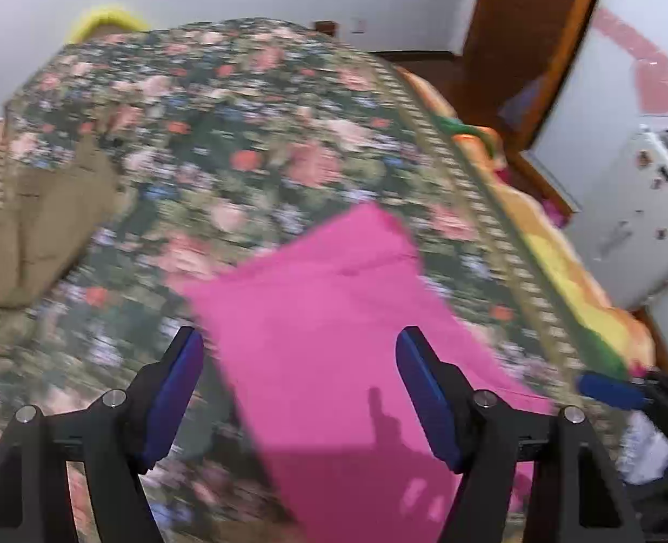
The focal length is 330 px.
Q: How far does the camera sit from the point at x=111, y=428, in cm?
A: 6 centimeters
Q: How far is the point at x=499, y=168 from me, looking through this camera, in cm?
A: 44 centimeters
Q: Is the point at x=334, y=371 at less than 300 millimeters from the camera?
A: yes
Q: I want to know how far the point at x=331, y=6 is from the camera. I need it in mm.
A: 1265 millimeters
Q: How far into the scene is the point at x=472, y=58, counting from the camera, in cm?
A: 175 centimeters
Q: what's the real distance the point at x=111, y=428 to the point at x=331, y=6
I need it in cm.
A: 181 centimeters
